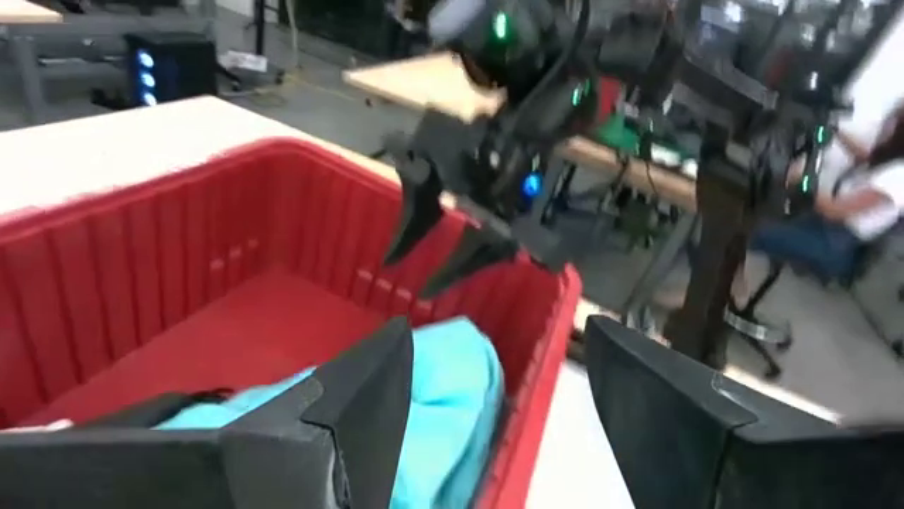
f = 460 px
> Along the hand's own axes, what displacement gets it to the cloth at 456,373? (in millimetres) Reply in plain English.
From the current fingertip position, the cloth at 456,373 is reached by moving 10 mm left, 149 mm down and 208 mm forward.
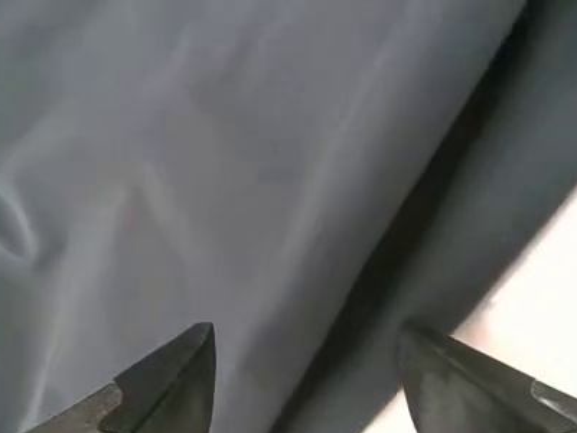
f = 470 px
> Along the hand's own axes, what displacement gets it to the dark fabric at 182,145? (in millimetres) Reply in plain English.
From the current fingertip position, the dark fabric at 182,145 is reached by moving 37 mm left, 39 mm up and 63 mm forward.
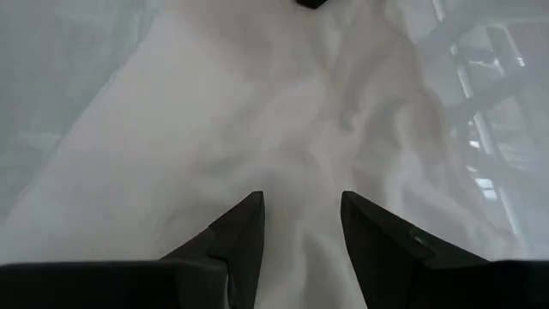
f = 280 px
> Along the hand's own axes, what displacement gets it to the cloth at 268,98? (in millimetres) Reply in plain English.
From the current fingertip position, the cloth at 268,98 is reached by moving 15 mm left, 35 mm up and 49 mm forward.
